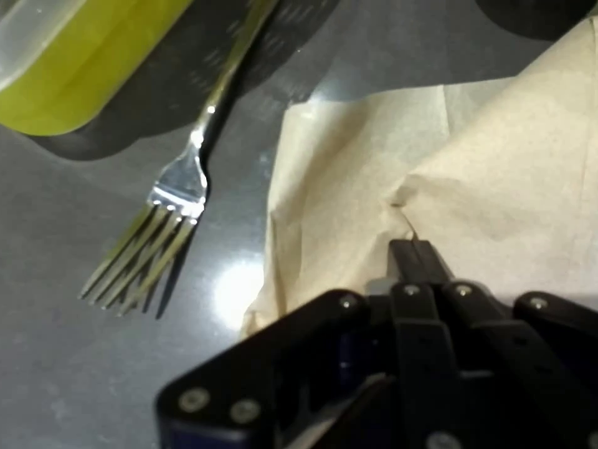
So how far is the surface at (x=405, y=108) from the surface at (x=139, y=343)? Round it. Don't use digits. Fifteen centimetres.
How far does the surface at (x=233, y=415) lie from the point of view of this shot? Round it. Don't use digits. Nine centimetres.
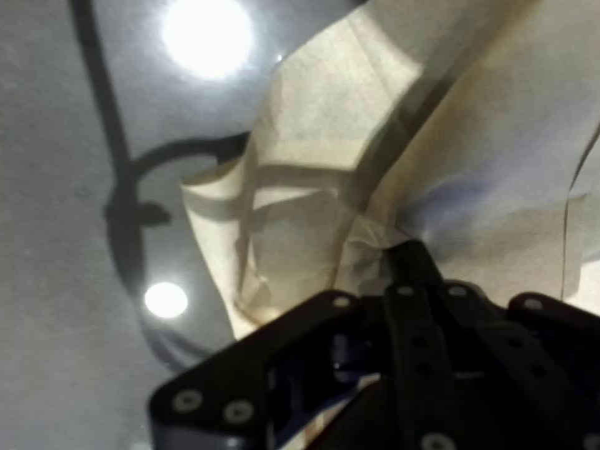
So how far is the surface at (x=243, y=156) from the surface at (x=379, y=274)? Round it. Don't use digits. Six centimetres.
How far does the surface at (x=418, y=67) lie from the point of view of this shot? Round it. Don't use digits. Fourteen centimetres.
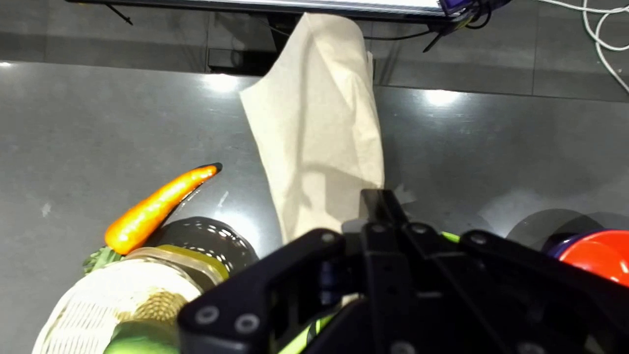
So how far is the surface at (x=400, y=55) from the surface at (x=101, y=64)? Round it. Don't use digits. One hundred eight centimetres.
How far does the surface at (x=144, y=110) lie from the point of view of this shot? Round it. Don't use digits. Forty-two centimetres.
